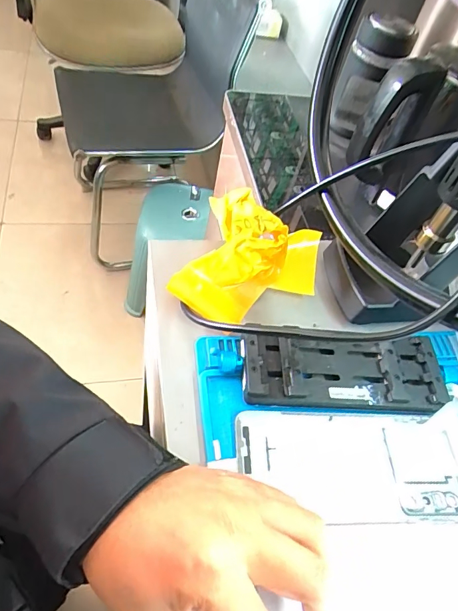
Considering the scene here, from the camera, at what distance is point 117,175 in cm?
154.0

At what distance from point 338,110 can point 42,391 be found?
614 mm

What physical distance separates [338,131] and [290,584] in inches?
24.01

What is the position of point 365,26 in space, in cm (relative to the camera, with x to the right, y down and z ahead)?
(18.4, -37.5, 57.3)

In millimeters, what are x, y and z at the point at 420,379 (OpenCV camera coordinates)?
(146, 56, 324)

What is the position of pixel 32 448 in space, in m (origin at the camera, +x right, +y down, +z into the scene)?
(-0.104, 0.076, 0.226)

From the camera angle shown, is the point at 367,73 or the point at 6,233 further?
the point at 6,233

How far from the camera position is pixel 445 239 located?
1.098 feet

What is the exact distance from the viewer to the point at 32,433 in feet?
0.749

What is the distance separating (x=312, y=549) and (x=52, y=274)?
123.0 cm

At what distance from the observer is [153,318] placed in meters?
0.383

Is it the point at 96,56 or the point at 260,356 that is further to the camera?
the point at 96,56

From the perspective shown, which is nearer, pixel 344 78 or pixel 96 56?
pixel 344 78

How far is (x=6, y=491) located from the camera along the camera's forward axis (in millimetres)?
221

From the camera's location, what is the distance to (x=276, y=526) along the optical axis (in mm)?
211

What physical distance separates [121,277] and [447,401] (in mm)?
1113

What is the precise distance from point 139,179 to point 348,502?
4.838 feet

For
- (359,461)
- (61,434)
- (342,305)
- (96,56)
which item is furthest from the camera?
(96,56)

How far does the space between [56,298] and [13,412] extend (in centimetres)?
108.8

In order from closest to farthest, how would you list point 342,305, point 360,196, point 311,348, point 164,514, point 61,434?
point 164,514, point 61,434, point 311,348, point 342,305, point 360,196

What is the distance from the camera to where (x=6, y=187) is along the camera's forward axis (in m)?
1.383

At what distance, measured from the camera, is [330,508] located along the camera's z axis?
0.889ft

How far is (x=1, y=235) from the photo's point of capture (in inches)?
52.17
